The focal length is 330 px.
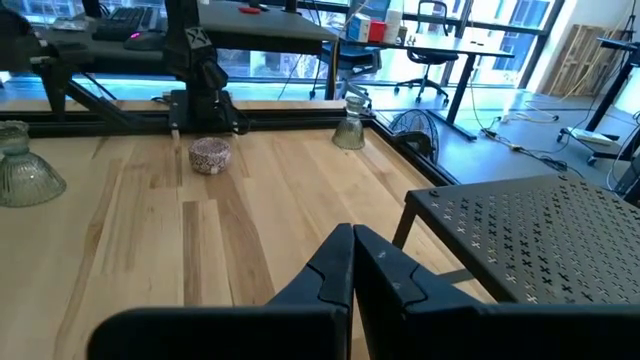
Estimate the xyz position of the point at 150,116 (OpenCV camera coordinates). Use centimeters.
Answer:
(-33.9, -12.6, 62.3)

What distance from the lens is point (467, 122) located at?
359.3 centimetres

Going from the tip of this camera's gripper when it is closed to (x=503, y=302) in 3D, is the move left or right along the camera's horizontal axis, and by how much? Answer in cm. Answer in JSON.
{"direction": "right", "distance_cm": 9.8}

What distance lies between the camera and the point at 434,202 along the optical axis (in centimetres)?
26.8

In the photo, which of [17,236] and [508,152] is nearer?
[17,236]

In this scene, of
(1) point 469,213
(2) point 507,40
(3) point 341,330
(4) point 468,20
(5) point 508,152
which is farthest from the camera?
(2) point 507,40

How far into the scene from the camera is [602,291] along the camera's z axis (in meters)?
0.202

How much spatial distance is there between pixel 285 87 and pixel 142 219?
10.570 ft

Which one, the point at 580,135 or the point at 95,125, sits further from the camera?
the point at 580,135

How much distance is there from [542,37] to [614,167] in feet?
8.859

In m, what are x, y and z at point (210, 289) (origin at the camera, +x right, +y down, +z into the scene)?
(-0.117, 0.110, 0.328)

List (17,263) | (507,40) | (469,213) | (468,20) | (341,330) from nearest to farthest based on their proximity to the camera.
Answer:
(341,330), (469,213), (17,263), (468,20), (507,40)

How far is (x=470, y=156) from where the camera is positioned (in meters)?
2.926

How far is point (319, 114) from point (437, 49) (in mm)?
2349

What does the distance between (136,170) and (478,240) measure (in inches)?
18.88

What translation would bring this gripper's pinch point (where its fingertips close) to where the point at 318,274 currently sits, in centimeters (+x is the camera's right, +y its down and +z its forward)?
(-1.2, 0.1, -4.0)

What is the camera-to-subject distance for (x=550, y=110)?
14.732ft

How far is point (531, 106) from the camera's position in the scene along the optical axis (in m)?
4.518

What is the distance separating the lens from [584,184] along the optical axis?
1.100 ft

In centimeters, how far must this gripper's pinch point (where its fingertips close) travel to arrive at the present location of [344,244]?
2.3

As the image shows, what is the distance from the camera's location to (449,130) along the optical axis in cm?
341.4

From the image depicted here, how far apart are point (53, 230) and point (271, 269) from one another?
0.257 m

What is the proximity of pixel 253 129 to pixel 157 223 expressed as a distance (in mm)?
318

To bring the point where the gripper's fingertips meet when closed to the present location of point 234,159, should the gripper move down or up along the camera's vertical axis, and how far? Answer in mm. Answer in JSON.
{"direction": "up", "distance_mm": 57}

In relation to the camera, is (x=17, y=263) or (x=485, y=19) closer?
(x=17, y=263)

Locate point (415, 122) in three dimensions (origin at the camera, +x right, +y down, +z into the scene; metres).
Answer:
(0.519, -0.340, 1.866)

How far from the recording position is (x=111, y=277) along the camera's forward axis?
32.5 centimetres
